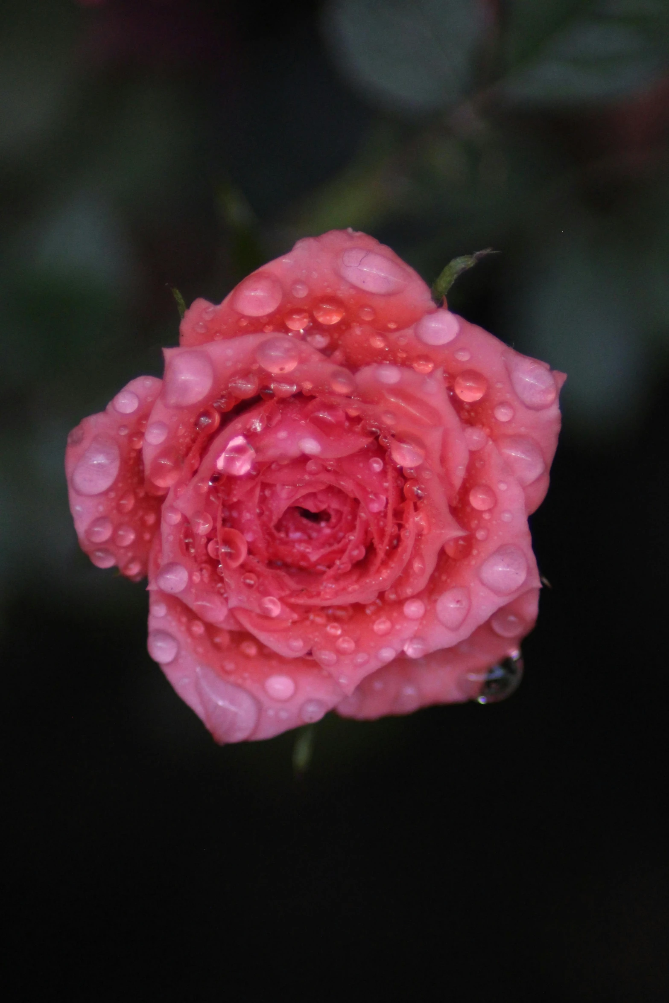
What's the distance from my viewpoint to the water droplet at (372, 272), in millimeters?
86 millimeters, roughly.
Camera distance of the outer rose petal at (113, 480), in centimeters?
That's 8.9 centimeters.
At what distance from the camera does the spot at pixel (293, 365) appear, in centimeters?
That's 8.5 centimeters.
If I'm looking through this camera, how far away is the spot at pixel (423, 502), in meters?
The depth is 0.088 meters.
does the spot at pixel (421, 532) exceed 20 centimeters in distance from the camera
No.
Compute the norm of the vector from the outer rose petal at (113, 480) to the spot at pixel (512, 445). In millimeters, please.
They're about 32 millimeters apart.
